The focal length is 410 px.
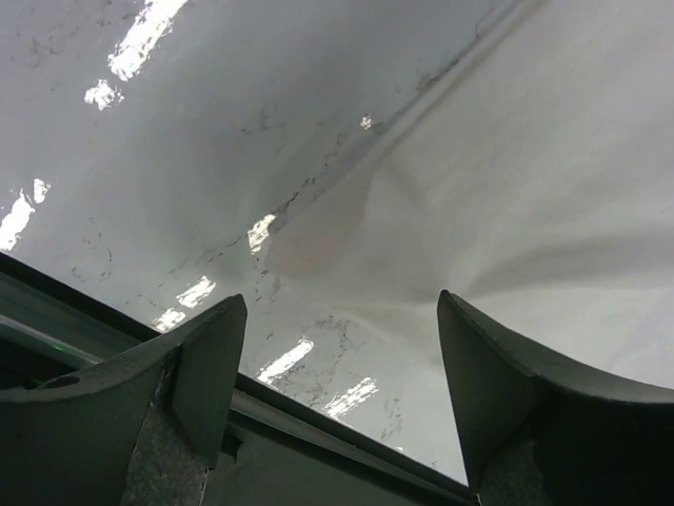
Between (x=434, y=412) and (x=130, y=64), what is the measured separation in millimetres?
211

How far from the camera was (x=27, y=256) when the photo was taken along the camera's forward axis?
0.143 m

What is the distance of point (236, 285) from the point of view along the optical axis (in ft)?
0.526

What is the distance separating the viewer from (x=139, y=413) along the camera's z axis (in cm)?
7.4

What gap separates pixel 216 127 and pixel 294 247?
50mm

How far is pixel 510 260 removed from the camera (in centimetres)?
16.9

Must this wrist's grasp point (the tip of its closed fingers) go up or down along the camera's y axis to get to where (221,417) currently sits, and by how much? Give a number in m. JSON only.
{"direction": "down", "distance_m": 0.030}

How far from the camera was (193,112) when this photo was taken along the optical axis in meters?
0.122

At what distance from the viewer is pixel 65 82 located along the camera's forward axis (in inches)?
4.46

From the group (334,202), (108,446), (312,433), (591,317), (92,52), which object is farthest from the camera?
(312,433)

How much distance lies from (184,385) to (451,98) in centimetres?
11.1

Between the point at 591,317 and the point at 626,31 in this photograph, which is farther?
the point at 591,317

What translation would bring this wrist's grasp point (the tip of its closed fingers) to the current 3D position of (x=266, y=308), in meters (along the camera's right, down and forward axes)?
(-0.029, 0.003, 0.020)

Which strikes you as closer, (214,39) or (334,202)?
(214,39)

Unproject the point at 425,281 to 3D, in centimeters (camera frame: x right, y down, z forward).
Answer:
(3.4, 1.1, 17.0)

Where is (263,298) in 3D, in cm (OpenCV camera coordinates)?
(-3.2, 1.8, 16.6)

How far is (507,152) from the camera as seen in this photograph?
14.1cm

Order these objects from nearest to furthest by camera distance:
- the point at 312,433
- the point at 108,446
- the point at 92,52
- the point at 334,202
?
the point at 108,446, the point at 92,52, the point at 334,202, the point at 312,433

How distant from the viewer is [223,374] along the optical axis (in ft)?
0.409

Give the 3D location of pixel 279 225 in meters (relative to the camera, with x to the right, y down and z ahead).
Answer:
(-0.023, -0.011, 0.147)

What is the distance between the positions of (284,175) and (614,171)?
4.71 inches

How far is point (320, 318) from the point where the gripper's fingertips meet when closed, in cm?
2.9

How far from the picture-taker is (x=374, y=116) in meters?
0.129

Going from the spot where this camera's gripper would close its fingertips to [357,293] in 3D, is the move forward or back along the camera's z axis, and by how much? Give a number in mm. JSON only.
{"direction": "forward", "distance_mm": 21}

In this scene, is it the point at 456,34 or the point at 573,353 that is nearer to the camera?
the point at 456,34

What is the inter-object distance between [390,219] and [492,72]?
0.058 m

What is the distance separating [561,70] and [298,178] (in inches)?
3.52
